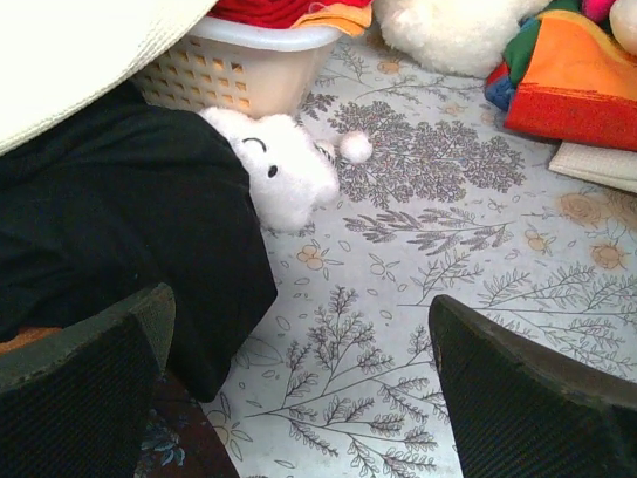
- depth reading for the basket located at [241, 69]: 230mm
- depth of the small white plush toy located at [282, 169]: 238mm
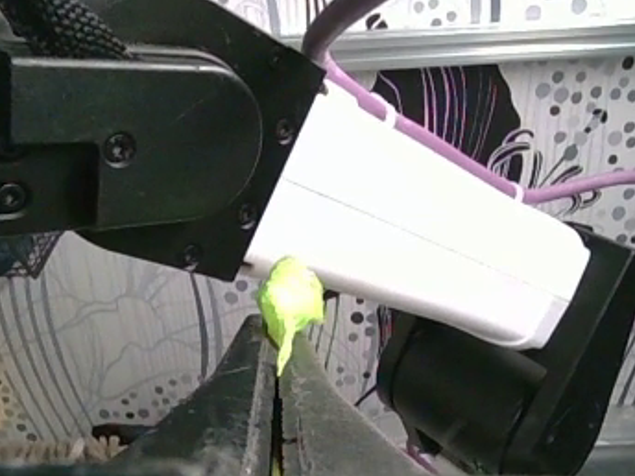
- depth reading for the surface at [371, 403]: 874mm
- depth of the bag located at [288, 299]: 135mm
